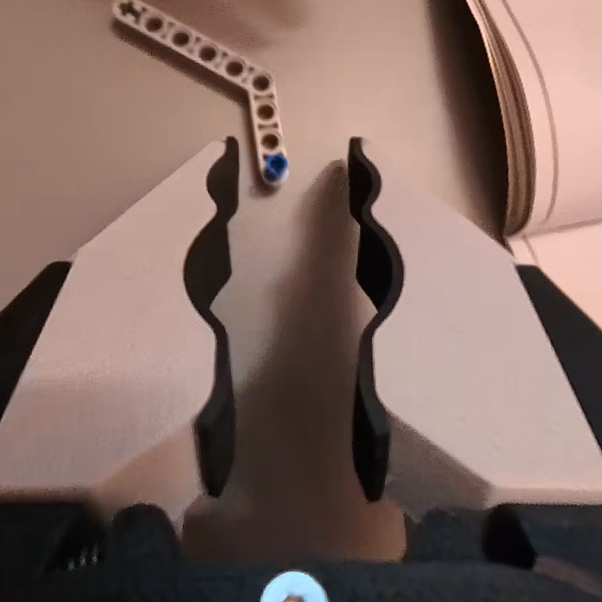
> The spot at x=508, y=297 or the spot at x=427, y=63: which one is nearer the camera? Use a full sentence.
Depth-wise, of the spot at x=508, y=297 and the spot at x=427, y=63, the nearer is the spot at x=508, y=297.
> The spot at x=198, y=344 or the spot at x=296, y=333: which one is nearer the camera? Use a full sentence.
Depth-wise, of the spot at x=198, y=344 and the spot at x=296, y=333, the nearer is the spot at x=198, y=344.
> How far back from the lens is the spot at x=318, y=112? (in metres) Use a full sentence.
The spot at x=318, y=112 sits 0.158 m from the camera.
